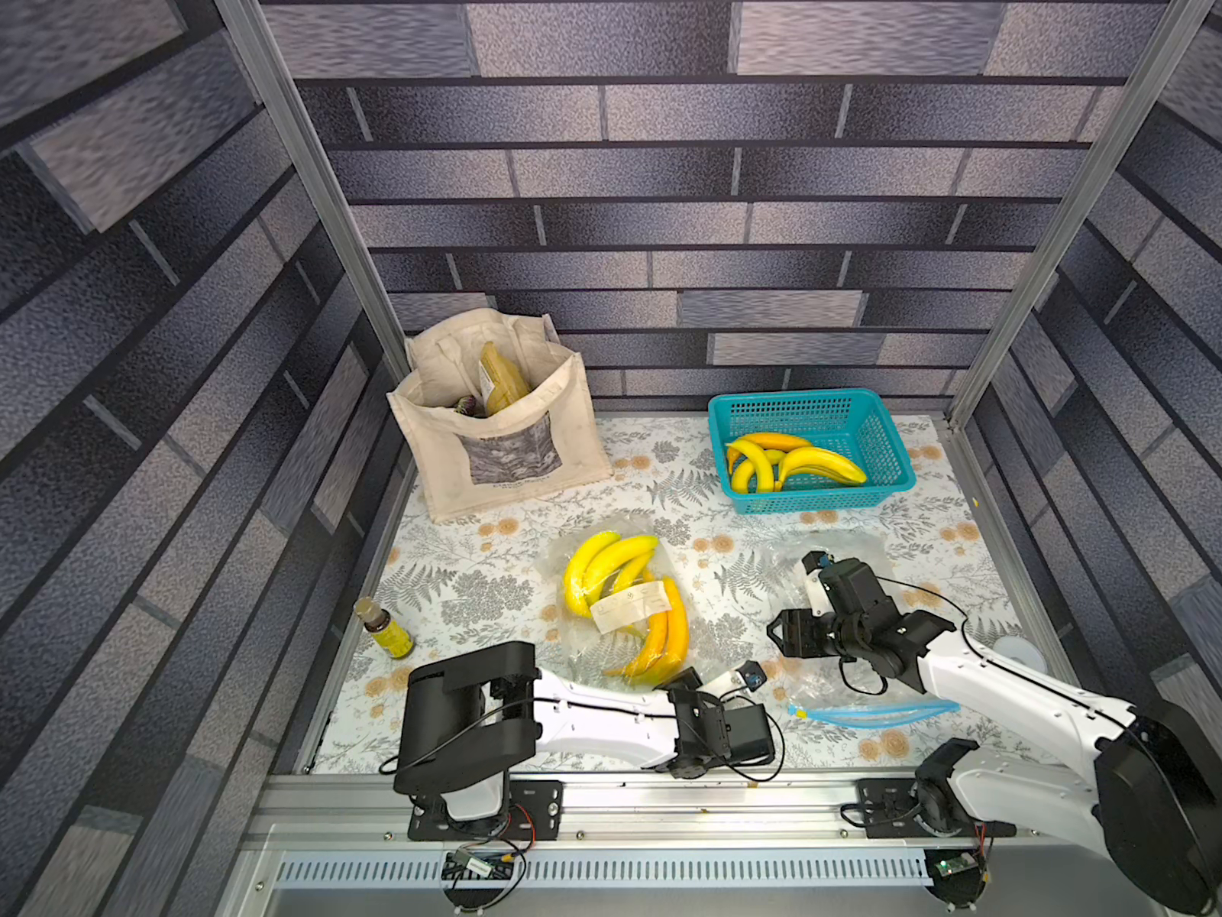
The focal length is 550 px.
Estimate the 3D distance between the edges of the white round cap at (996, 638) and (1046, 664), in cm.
7.5
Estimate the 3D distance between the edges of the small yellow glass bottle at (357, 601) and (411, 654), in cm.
14.6
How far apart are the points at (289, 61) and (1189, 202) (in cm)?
120.6
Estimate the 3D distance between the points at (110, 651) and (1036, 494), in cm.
132.4
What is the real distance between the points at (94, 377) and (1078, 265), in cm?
130.7
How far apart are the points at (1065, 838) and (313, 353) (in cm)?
112.7
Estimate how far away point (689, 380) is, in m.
1.213
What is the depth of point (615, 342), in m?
1.134
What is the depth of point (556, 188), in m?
0.896
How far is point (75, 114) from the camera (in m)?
0.512
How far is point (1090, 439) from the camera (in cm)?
88.0
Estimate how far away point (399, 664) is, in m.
0.884
